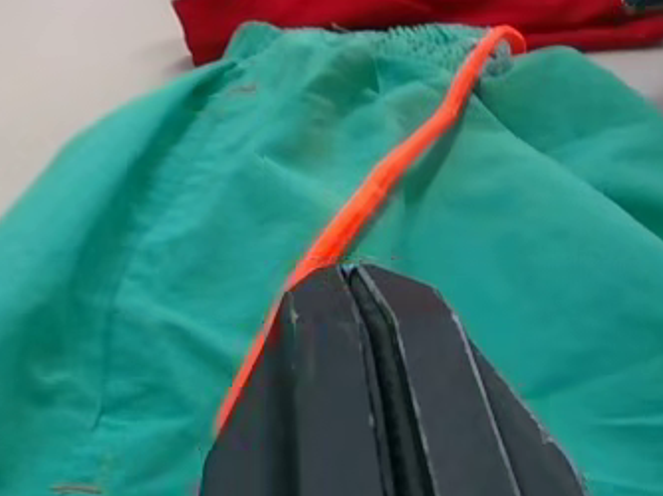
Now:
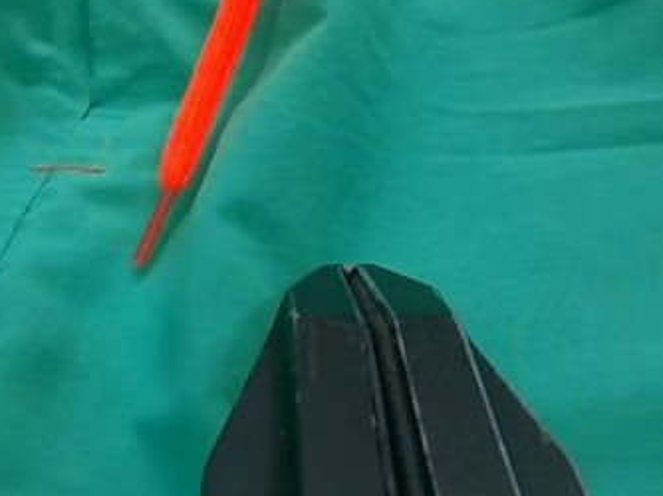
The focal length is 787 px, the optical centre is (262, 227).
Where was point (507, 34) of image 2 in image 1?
hidden
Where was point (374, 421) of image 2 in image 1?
on the gripper
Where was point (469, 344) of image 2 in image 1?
on the gripper
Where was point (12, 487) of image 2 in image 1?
out of view
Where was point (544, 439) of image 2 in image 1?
on the gripper
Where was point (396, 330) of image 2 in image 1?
on the gripper
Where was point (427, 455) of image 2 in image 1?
on the gripper
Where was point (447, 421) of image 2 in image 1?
on the gripper
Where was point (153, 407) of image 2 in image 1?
out of view
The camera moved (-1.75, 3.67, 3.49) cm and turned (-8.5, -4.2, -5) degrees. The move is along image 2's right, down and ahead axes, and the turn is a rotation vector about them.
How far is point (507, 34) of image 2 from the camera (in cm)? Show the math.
Match in image 1: hidden, so can't triangulate
Estimated depth ≈ 12.4 cm
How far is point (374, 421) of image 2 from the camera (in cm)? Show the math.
Match in image 1: it moves with the camera, so can't triangulate
Estimated depth ≈ 6.5 cm
